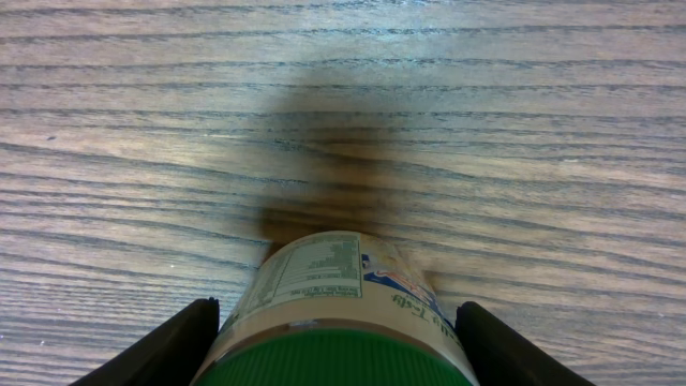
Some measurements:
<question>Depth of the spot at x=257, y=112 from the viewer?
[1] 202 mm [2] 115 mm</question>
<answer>2</answer>
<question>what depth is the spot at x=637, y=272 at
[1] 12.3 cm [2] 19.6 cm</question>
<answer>1</answer>
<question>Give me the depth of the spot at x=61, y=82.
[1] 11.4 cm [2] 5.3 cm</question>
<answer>1</answer>
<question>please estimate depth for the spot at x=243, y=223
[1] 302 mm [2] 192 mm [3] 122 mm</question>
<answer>3</answer>
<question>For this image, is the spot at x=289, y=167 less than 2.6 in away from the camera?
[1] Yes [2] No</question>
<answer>2</answer>
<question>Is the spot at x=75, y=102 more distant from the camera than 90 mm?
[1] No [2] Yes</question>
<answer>2</answer>
